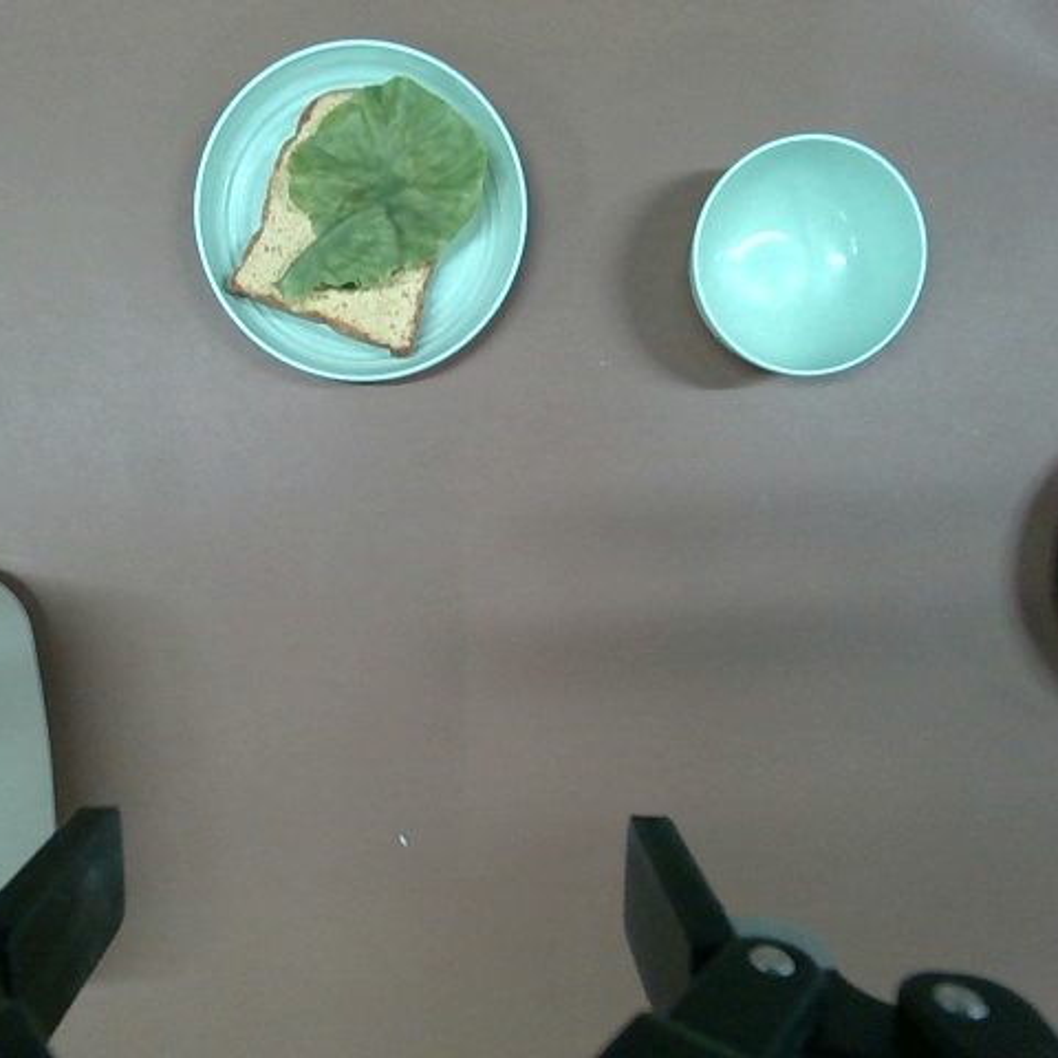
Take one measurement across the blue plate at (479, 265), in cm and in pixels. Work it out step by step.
True span ≈ 19.9 cm
Edges: (195, 210), (525, 210)
Span in pixels = 525 − 195 = 330 px
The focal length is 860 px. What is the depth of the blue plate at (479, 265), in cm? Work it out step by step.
Depth = focal length × true span / span in pixels = 860 × 19.9 / 330 = 51.9 cm
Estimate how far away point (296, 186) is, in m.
0.502
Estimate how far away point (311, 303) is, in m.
0.509
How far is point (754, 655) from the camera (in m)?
0.557
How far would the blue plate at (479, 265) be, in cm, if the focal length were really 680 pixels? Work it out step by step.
Depth = focal length × true span / span in pixels = 680 × 19.9 / 330 = 41.0 cm
